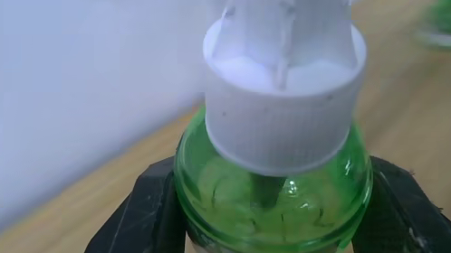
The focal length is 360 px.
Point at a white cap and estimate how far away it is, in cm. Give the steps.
Position in the image: (304, 97)
Edge pixels: (204, 47), (365, 47)
Span in the image = 365 - 204 = 161 px
Physical span ≈ 2.6 cm
Distance = focal length · physical span / span in the image = 360 · 2.6 / 161 = 5.8 cm
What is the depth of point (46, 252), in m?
0.228
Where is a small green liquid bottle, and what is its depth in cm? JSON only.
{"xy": [268, 210], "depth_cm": 6.5}
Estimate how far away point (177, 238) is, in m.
0.073
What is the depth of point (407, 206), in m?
0.066
